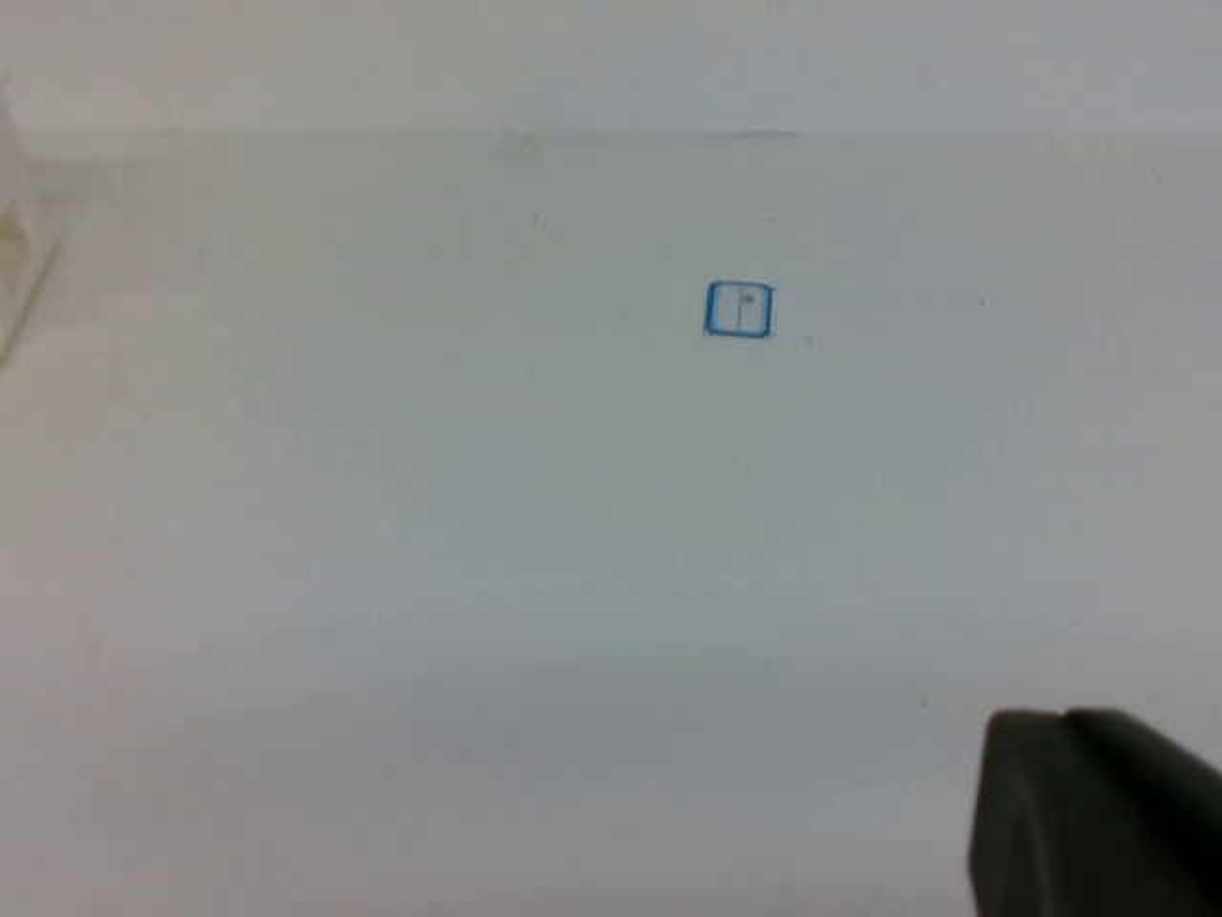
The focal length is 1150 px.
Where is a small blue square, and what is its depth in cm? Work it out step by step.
Position in the image: (736, 310)
Edges: (707, 306), (770, 312)
Apparent size = sqrt((770 - 707)**2 + (312 - 306)**2) = 63 px
True size ~ 1.9 cm
Distance from the camera = focal length * true size / apparent size = 1150 * 1.9 / 63 = 34.7 cm
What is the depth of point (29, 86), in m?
0.416
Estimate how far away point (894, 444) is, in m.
0.313
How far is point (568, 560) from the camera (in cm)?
28.0
